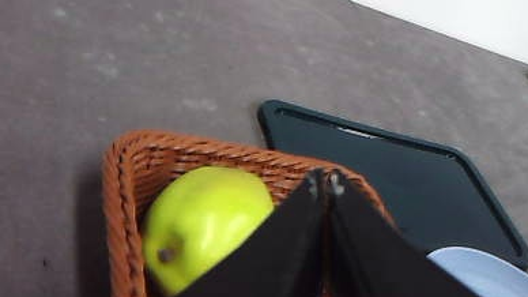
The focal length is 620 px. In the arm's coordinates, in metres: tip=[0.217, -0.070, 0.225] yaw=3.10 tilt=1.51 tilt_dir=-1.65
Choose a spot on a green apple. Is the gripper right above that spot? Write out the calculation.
Green apple: at (208, 229)
Going straight down, the gripper lands: below the picture
Gap right in the picture ≈ 0.008 m
Gap up in the picture ≈ 0.138 m
Picture right, in the arm's axes = (cos(yaw), sin(yaw)) = (cos(3.10), sin(3.10)) = (-0.999, 0.042)
Picture up, in the arm's axes = (-sin(yaw), cos(yaw)) = (-0.042, -0.999)
Move = gap right × picture right + gap up × picture up = 0.008 × (-0.999, 0.042) + 0.138 × (-0.042, -0.999) = (-0.014, -0.138) m
Target = tip + move = (0.217, -0.070) + (-0.014, -0.138) = (0.203, -0.208) m
Distance to move = √((-0.014)² + (-0.138)²) = 0.139 m
Lined up (within 0.02 m)? 0.139 ≥ 0.02, so no
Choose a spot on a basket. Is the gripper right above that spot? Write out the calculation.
Basket: at (132, 179)
Going straight down, the gripper lands: below the picture
Gap right in the picture ≈ -0.036 m
Gap up in the picture ≈ 0.169 m
Picture right, in the arm's axes = (cos(yaw), sin(yaw)) = (cos(3.10), sin(3.10)) = (-0.999, 0.042)
Picture up, in the arm's axes = (-sin(yaw), cos(yaw)) = (-0.042, -0.999)
Move = gap right × picture right + gap up × picture up = -0.036 × (-0.999, 0.042) + 0.169 × (-0.042, -0.999) = (0.029, -0.170) m
Target = tip + move = (0.217, -0.070) + (0.029, -0.170) = (0.246, -0.240) m
Distance to move = √(0.029² + (-0.170)²) = 0.172 m
Lined up (within 0.02 m)? 0.172 ≥ 0.02, so no
